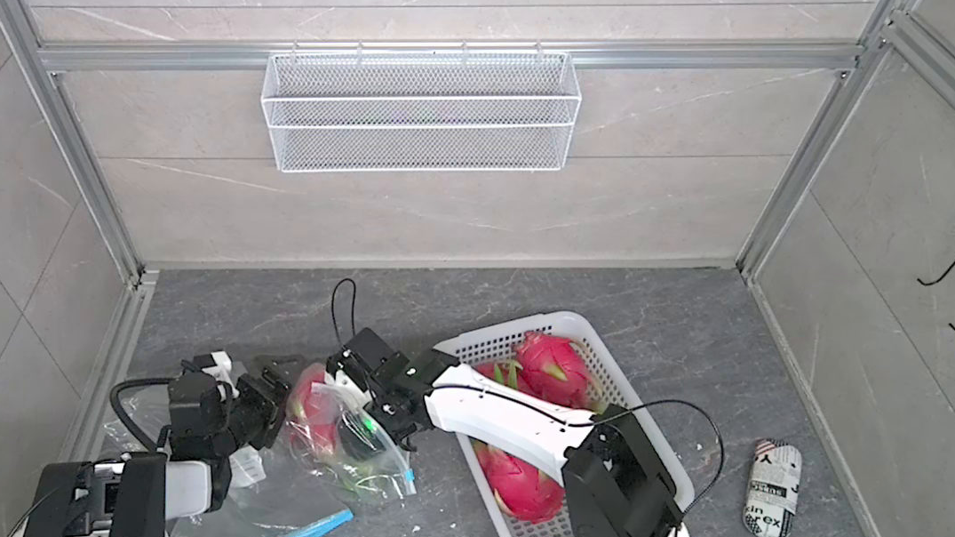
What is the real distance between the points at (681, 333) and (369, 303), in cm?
55.6
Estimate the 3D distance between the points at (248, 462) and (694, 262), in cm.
91.4
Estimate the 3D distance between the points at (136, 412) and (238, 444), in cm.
20.3
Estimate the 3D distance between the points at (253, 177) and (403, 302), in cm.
34.2
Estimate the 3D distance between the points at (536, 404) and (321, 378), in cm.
37.6
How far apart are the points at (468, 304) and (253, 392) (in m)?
0.47
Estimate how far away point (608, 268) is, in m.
1.24
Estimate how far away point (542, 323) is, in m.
1.01
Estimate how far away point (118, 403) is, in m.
0.78
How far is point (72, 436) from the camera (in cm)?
106.2
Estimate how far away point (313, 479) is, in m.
0.94
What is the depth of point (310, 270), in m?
1.23
